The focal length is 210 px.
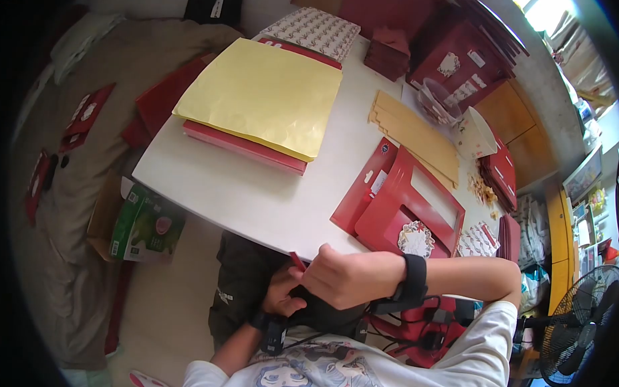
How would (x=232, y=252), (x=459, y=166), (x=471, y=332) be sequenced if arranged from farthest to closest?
(x=459, y=166), (x=232, y=252), (x=471, y=332)

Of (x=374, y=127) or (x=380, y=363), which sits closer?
(x=380, y=363)

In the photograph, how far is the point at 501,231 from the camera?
379mm

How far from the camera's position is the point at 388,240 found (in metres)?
0.263

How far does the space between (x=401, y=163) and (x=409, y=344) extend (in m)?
0.596

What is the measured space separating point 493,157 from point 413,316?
57.4cm

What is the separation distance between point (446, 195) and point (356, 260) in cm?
28.0

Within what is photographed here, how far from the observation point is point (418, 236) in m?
0.275

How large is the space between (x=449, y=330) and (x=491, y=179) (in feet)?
1.797

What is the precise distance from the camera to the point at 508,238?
342 millimetres

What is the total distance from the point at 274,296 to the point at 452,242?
31.2 centimetres

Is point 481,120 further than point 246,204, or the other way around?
point 481,120

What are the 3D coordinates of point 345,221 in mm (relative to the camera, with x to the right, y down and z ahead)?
(49, 38, 273)

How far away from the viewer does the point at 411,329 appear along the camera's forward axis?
0.513 meters

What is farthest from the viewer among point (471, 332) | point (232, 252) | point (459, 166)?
point (459, 166)

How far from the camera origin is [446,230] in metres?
0.292

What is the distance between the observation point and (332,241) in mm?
260

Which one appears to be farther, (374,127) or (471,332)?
(374,127)

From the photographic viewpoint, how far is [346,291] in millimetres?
182

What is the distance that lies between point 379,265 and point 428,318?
2.027 feet

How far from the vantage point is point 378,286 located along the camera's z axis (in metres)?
0.183

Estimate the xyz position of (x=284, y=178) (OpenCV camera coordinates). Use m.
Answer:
(-0.032, -0.020, 0.265)

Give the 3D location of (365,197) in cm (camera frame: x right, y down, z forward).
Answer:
(8.2, 0.6, 29.2)
